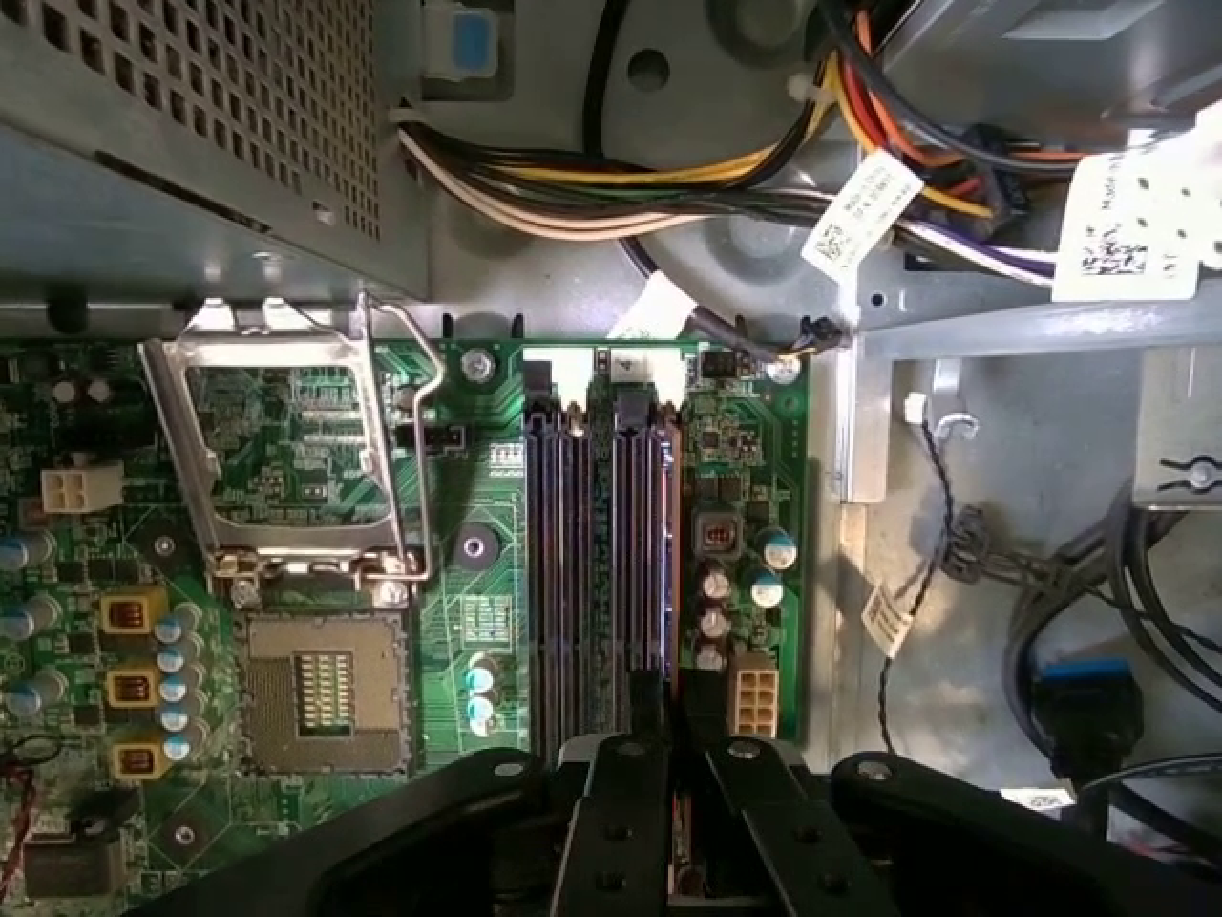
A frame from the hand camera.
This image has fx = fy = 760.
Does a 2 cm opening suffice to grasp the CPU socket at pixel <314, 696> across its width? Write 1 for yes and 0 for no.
0
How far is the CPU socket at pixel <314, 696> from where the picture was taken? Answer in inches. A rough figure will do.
About 7 in.
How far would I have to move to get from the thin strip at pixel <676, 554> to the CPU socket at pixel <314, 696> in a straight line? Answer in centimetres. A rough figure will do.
That's roughly 10 cm.
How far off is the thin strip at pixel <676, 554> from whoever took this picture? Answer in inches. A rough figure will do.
7 in, roughly.
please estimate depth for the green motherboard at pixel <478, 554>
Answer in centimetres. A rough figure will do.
The green motherboard at pixel <478, 554> sits about 18 cm away.
